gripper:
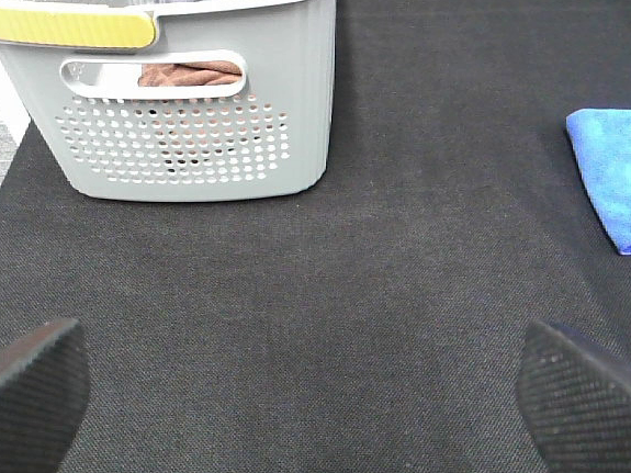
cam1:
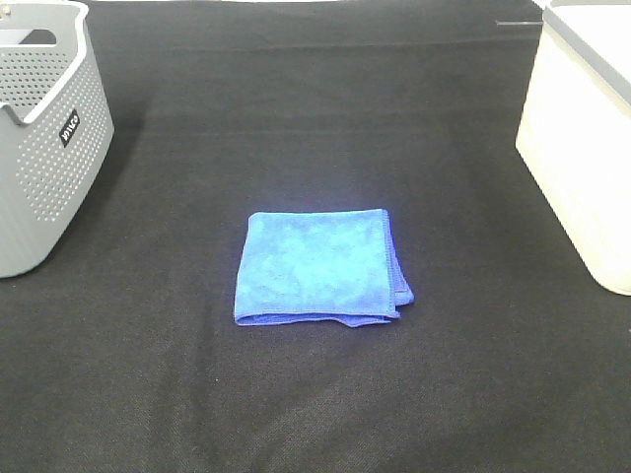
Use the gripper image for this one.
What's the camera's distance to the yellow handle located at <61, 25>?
29 cm.

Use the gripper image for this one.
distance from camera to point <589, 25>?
57 cm.

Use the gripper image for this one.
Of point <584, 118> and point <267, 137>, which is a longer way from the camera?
Point <584, 118>.

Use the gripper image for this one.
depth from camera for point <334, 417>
33 cm.

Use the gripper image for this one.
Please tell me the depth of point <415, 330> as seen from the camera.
37 cm.

